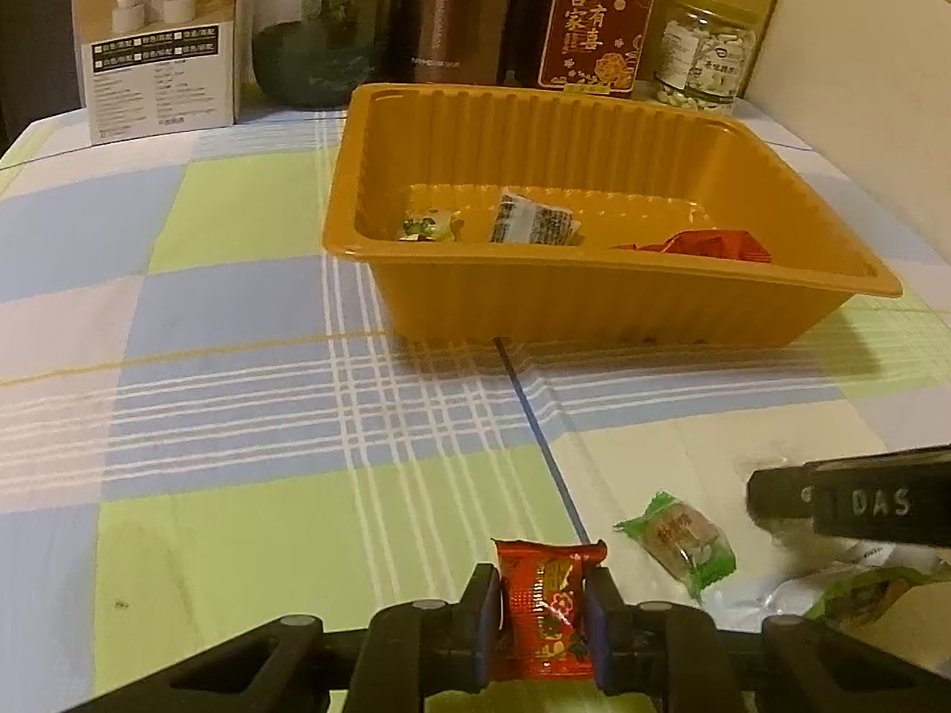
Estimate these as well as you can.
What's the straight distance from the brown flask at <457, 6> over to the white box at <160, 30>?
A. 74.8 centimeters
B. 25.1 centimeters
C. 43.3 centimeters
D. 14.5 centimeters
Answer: B
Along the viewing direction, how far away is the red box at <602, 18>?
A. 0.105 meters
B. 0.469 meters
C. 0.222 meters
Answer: B
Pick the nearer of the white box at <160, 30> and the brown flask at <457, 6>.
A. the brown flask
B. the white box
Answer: B
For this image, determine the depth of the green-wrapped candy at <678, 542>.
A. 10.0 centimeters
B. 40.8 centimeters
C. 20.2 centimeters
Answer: C
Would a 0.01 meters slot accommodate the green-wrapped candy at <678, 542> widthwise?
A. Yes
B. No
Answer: B
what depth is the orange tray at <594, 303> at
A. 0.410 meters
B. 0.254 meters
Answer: B
